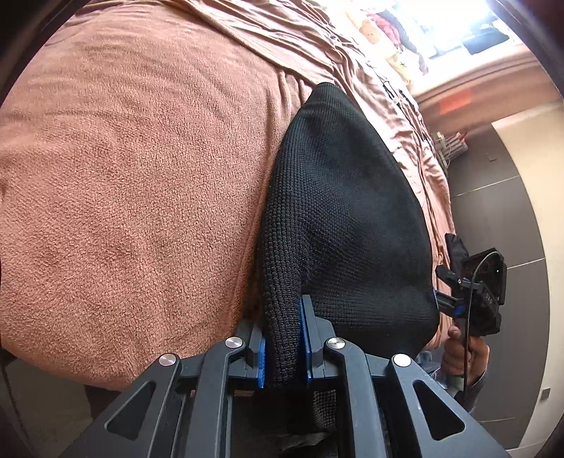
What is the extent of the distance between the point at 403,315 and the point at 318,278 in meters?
0.108

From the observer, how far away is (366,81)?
0.419 metres

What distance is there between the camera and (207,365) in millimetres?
61

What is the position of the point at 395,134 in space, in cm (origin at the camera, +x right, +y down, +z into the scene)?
(29.6, -28.9, 45.9)

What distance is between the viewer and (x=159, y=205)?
0.332 feet

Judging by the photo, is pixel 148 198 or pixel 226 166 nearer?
pixel 148 198

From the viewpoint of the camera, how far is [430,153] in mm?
629

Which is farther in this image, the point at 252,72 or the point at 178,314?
the point at 252,72

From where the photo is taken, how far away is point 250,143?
0.153m

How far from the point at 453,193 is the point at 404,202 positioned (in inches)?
71.07

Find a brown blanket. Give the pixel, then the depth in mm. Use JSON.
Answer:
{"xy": [140, 175], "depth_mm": 96}

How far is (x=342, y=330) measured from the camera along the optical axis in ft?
0.408

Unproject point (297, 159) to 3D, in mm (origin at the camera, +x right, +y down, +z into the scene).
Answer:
(10, -57, 136)

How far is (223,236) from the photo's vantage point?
0.399ft

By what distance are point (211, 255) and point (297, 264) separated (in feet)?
0.155

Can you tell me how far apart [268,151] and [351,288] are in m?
0.120

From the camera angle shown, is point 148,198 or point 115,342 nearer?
point 115,342

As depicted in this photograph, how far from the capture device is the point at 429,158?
0.606m
